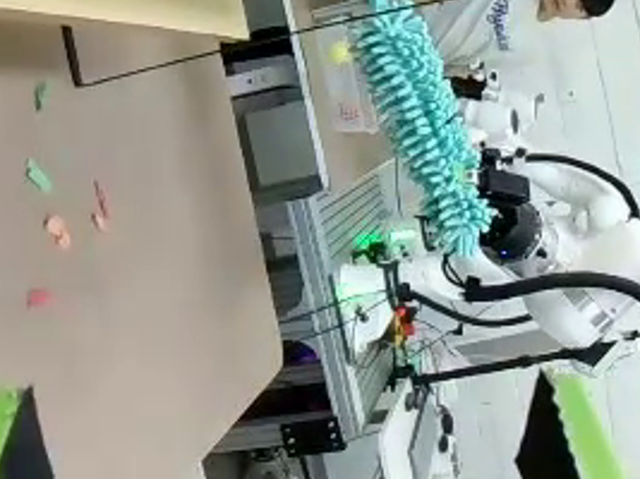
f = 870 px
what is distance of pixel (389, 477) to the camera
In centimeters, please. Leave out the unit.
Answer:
228.9
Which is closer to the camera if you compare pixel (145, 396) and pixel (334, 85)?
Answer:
pixel (145, 396)
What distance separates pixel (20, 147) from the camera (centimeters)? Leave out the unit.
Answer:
62.5
